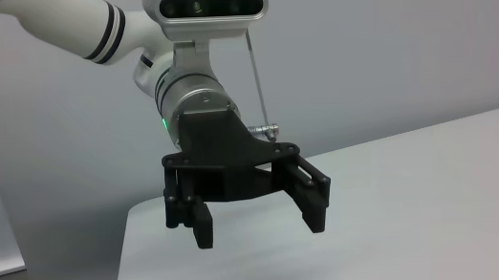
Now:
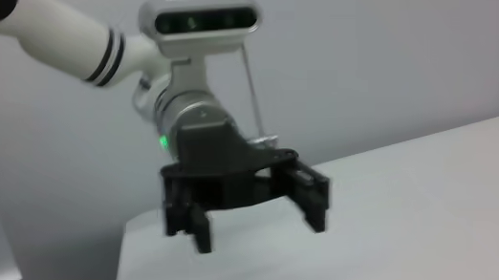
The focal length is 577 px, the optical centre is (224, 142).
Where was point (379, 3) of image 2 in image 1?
out of view
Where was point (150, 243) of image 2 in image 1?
[153, 227]
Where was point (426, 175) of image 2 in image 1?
[433, 160]
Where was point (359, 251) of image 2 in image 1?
[364, 237]
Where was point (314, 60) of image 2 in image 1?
[320, 43]
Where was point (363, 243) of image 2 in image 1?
[368, 228]
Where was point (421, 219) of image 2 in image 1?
[427, 204]
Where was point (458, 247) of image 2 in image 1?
[465, 232]
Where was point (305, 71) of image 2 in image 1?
[310, 54]
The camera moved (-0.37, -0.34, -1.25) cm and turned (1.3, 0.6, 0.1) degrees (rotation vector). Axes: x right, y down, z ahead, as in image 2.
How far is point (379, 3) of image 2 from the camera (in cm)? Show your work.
Same point in image 1: out of view, so can't triangulate
Depth by eye ≈ 86.2 cm
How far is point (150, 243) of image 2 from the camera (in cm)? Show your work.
Same point in image 1: (153, 227)
Lens distortion: small
Without the rotation = (153, 227) rotated by (-1.3, -0.6, -0.1) degrees = (147, 241)
Disparity in x = 147 - 150 = -3 px, too small to triangulate
Depth by eye ≈ 71.5 cm
